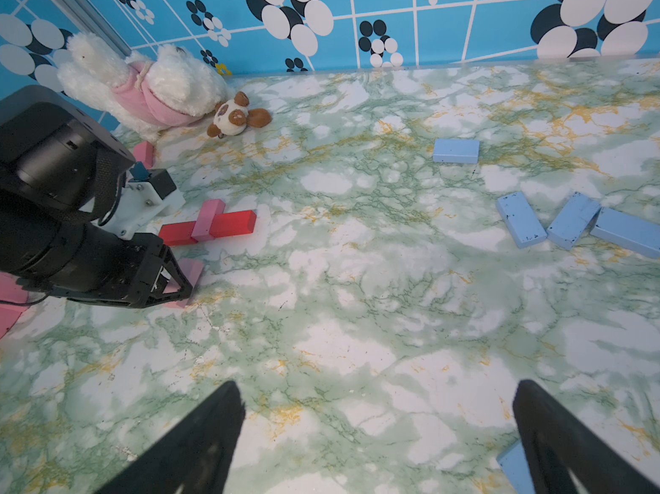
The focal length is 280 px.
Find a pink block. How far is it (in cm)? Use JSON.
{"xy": [212, 207], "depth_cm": 42.9}
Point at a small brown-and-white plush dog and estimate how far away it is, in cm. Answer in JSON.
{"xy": [232, 116], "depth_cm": 49.2}
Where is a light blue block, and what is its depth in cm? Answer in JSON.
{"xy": [641, 236], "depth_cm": 29.1}
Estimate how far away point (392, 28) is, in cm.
50.7
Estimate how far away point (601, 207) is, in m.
0.315
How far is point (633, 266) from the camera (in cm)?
29.2
